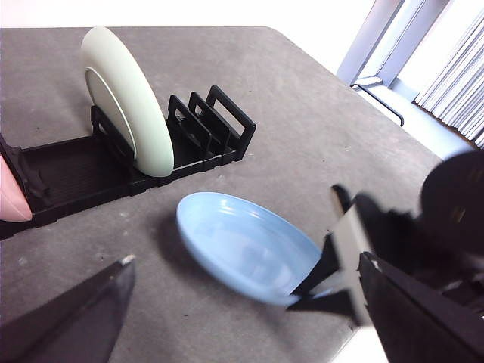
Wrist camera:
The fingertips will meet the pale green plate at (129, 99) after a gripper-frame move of 12.6 cm left, 2.5 cm up and 26.7 cm forward.
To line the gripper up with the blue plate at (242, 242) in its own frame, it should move 0.8 cm left and 16.2 cm down.
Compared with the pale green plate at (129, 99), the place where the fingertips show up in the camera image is lower.
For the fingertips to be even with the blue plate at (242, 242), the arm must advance 29.0 cm.
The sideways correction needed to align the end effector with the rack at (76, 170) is 23.7 cm left.
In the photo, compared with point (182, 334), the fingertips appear higher.
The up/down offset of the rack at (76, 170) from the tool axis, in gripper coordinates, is 8.1 cm down.
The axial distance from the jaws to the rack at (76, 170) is 34.6 cm.
